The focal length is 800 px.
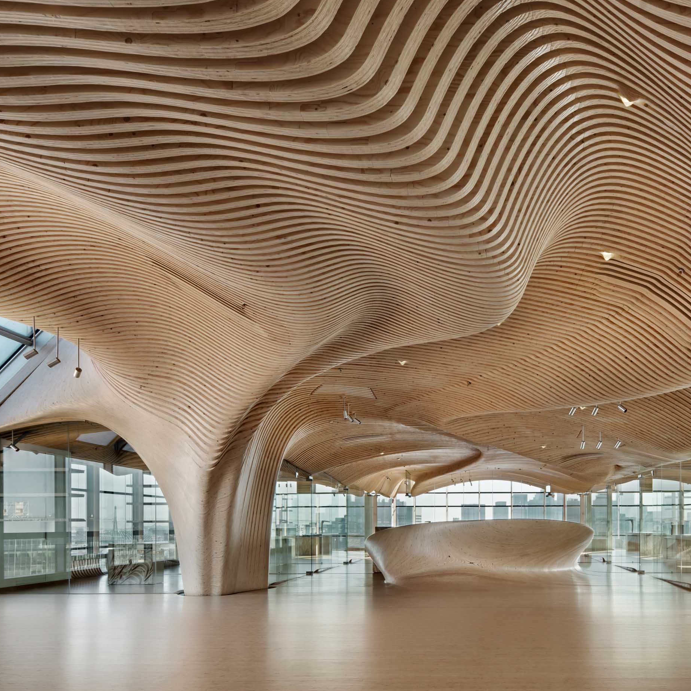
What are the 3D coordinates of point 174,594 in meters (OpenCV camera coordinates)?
(-3.06, 4.47, 14.32)

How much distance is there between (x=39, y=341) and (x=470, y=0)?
13.4 metres

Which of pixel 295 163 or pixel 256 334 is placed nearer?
pixel 295 163

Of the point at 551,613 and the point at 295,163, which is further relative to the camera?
the point at 551,613

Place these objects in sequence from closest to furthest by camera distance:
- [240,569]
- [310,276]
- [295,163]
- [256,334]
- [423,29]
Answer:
[423,29], [295,163], [310,276], [256,334], [240,569]

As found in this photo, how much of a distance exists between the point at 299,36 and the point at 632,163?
12.3ft

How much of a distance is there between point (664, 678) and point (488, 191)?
3.97 m

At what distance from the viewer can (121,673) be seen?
21.2 ft

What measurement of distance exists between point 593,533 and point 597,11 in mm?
18928

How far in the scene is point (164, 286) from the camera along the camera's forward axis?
9.80 meters

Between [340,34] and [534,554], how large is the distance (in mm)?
17817

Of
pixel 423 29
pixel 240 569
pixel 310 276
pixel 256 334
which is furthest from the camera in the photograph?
pixel 240 569

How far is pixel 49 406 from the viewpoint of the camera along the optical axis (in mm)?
15528

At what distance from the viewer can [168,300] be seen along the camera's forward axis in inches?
403

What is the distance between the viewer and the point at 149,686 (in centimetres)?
595

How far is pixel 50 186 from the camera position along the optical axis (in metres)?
6.34

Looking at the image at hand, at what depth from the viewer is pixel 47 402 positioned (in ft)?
51.2

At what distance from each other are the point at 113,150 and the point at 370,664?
4.63 meters

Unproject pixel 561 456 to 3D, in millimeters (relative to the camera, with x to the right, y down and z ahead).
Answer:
(7781, 3978, 28857)

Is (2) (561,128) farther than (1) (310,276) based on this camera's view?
No

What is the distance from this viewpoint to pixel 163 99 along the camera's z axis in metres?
5.00

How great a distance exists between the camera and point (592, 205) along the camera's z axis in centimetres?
792

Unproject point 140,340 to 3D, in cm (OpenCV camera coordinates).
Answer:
(-293, -7, 1142)
